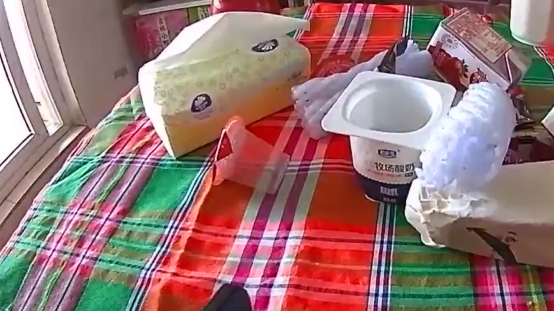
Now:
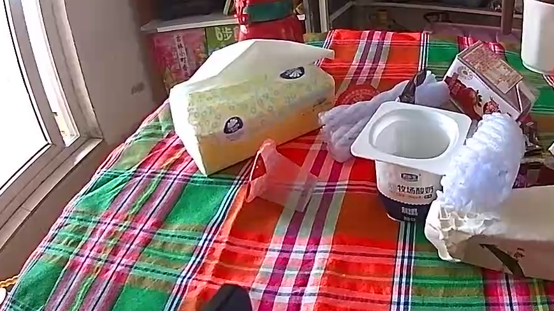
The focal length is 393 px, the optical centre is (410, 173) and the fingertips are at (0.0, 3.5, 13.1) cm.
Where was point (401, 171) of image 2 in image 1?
[378, 146]
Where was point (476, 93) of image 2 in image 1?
[462, 63]
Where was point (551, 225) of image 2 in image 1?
[546, 206]
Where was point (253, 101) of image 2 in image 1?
[222, 76]
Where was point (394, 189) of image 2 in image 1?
[371, 167]
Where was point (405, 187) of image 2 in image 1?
[383, 165]
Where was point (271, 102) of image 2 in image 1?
[241, 77]
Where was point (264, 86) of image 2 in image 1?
[235, 60]
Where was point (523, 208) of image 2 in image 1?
[514, 187]
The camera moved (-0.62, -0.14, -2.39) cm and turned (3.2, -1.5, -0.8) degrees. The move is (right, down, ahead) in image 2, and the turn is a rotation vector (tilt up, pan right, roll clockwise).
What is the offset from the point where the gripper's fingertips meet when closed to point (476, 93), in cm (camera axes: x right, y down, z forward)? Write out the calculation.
In image 1: (462, 63)
Lens distortion: small
Without the rotation = (462, 63) rotated by (-3.2, 1.5, 0.8) degrees = (473, 87)
Parallax in y = 87 - 93 = -6 px, too small to triangulate
Estimated depth ≈ 32.3 cm
Right of the camera ≈ 5.6 cm
Down from the camera ≈ -6.7 cm
Offset = (right, down, depth) - fingertips = (5.6, -6.7, 32.3) - (0.0, 3.5, 13.1) = (5.6, -10.2, 19.2) cm
If I closed now, would that point be between the fingertips? no
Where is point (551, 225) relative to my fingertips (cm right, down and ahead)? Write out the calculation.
In image 1: (546, 206)
Lens distortion: small
Without the rotation = (546, 206) rotated by (-3.2, 1.5, 0.8) degrees = (558, 231)
Parallax in x = 558 - 551 = 7 px, too small to triangulate
Estimated depth ≈ 19.2 cm
Right of the camera ≈ 7.2 cm
Down from the camera ≈ 2.7 cm
Offset = (right, down, depth) - fingertips = (7.2, 2.7, 19.2) - (0.0, 3.5, 13.1) = (7.2, -0.8, 6.1) cm
If I closed now, would that point be between the fingertips? no
